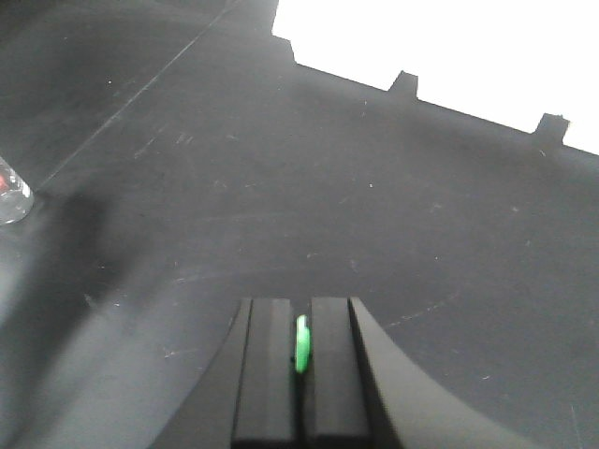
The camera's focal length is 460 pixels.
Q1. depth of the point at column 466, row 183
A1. 0.463 meters

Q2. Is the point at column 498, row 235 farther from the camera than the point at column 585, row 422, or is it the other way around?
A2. the point at column 498, row 235

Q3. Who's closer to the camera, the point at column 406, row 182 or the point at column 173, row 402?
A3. the point at column 173, row 402

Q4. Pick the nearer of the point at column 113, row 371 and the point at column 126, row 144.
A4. the point at column 113, row 371

